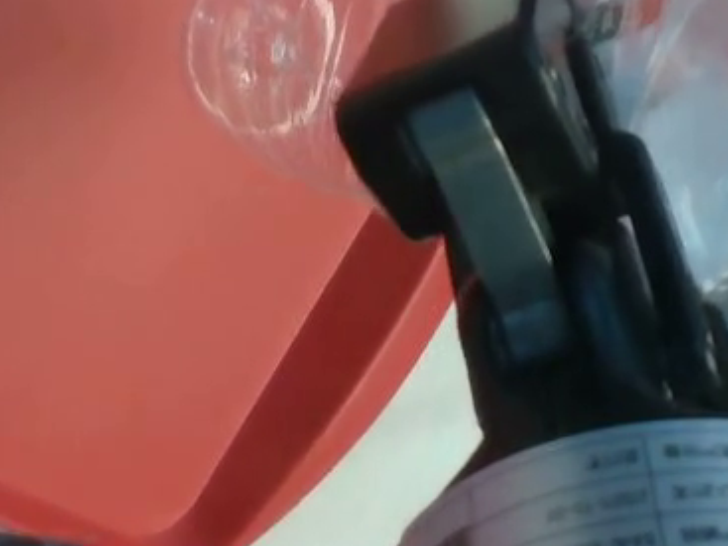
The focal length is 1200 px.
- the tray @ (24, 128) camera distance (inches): 14.2
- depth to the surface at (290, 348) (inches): 17.7
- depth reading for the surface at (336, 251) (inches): 17.8
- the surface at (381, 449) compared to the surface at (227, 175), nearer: surface at (227, 175)
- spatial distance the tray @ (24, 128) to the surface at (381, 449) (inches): 8.3
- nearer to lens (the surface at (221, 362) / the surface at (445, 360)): surface at (221, 362)
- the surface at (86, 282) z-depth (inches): 15.3
